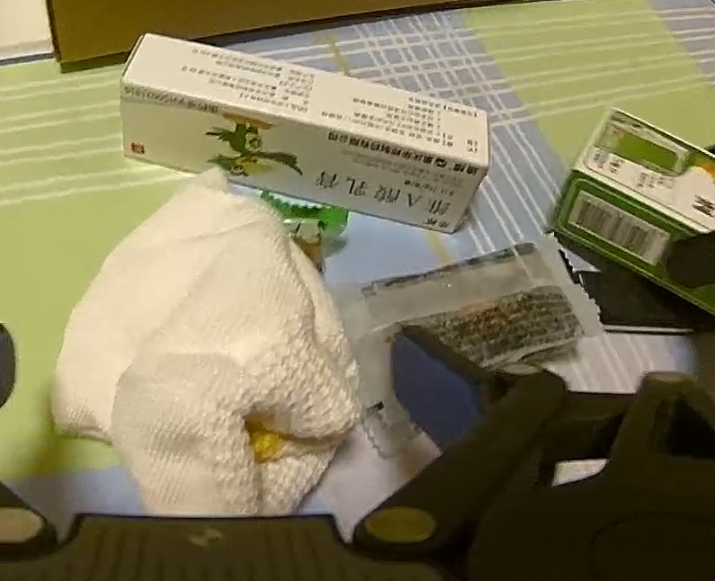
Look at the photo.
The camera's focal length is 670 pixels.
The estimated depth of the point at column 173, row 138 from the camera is 8.6 inches.
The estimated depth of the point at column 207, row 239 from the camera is 6.7 inches.
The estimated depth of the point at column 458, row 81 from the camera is 11.4 inches.
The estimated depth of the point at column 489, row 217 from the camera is 10.1 inches.
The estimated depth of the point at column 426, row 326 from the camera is 7.9 inches.
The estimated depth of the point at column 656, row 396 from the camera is 3.6 inches.
